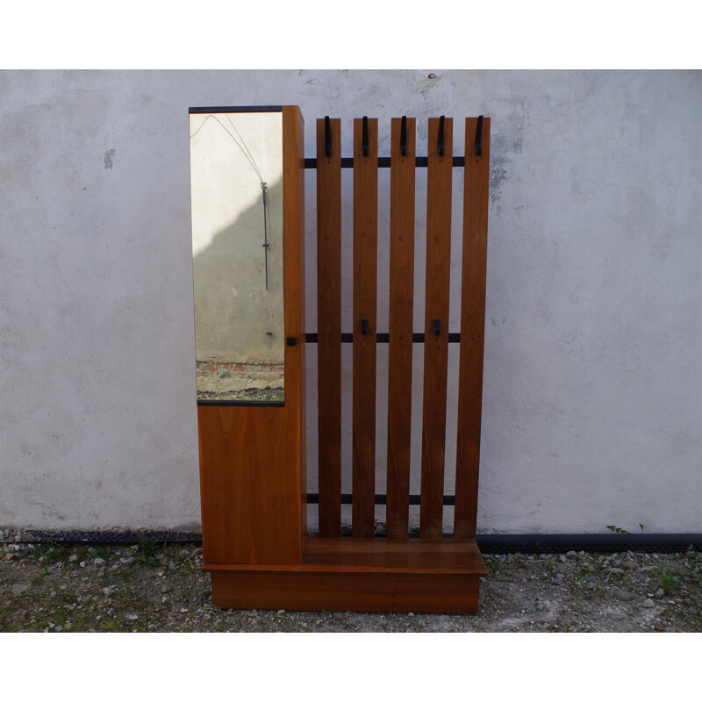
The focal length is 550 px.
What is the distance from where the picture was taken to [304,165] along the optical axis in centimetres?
255

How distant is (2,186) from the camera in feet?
9.78

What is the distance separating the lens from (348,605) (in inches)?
100

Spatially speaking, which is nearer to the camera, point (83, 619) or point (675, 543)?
point (83, 619)

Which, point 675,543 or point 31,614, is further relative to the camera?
point 675,543

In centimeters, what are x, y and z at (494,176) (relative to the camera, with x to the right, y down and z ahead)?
(76, -92, 290)

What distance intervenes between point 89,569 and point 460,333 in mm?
2341

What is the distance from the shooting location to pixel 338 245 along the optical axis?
102 inches

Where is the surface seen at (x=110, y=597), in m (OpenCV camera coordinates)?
(-1.20, 1.23, 2.73)

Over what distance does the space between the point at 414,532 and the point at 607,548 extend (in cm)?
109

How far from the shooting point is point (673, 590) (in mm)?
2744

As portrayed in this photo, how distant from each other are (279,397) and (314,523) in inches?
42.7

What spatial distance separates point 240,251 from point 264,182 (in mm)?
303

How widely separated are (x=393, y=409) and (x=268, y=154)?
1305 mm

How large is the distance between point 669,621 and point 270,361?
2208 millimetres

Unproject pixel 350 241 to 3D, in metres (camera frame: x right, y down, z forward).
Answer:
(0.00, -0.58, 2.92)

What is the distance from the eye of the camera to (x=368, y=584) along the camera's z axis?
8.31 feet

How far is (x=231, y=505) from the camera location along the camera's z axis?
8.13 ft

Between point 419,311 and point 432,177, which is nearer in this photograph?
point 432,177

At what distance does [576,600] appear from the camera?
2689mm

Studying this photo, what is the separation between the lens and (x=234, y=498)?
2473mm
